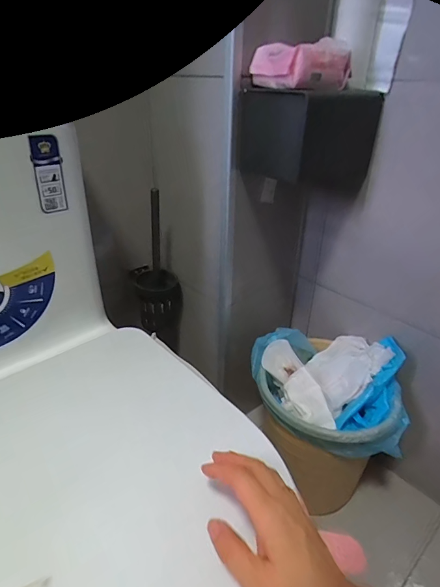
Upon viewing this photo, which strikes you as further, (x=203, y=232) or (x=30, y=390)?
(x=203, y=232)

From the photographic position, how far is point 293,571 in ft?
0.797

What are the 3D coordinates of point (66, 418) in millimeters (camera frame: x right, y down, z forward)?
(-236, 191, 570)

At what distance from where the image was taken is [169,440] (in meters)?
0.591

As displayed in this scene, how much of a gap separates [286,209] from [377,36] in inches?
13.39

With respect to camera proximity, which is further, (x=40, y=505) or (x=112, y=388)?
(x=112, y=388)

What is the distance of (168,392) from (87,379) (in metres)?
0.130

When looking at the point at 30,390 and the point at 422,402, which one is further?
the point at 422,402

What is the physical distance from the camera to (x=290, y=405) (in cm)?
70.3

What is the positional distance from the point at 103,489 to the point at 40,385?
183 millimetres

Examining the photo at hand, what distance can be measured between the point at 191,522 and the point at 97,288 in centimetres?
39.4

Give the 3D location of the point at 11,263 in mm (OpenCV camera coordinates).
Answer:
(-291, -42, 519)

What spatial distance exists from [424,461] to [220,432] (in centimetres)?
55.5

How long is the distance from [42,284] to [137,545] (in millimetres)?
400

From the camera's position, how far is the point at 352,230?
0.773 meters

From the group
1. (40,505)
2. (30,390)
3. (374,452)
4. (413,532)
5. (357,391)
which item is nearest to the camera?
(40,505)

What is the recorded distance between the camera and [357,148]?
69.3 cm

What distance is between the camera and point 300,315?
91.4cm

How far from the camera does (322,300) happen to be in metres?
0.871

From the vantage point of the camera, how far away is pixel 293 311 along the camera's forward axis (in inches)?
36.35

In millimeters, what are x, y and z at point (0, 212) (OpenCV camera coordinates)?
(-291, -107, 493)

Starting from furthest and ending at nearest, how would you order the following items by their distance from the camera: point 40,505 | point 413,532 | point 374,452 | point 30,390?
point 413,532
point 374,452
point 30,390
point 40,505

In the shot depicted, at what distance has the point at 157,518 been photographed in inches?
21.51
